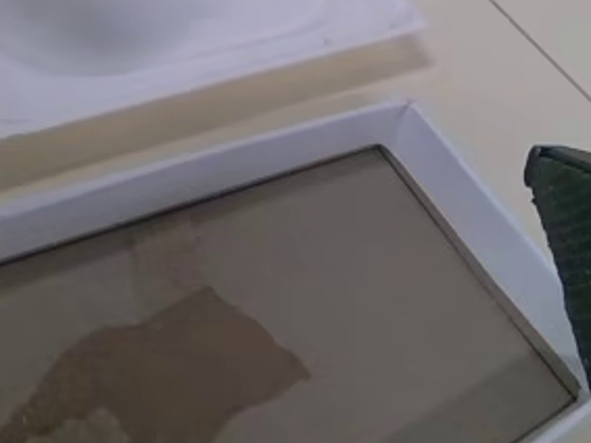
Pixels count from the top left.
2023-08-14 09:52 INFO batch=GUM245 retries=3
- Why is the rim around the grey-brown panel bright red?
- It isn't red; it's white.
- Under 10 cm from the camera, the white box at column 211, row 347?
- No.
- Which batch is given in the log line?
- The batch in the log line is GUM245.
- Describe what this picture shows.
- A shallow white-rimmed tray or frame with a grey-brown inside and a darker brown patch sits on a pale surface, with part of another white object above it and a dark ridged gripper finger at the right edge.
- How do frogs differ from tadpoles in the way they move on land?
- Adult frogs have legs and can hop on land, while young tadpoles have no legs and swim with their tails.
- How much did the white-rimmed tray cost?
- The photo doesn't show a price, so I can't tell what it cost.
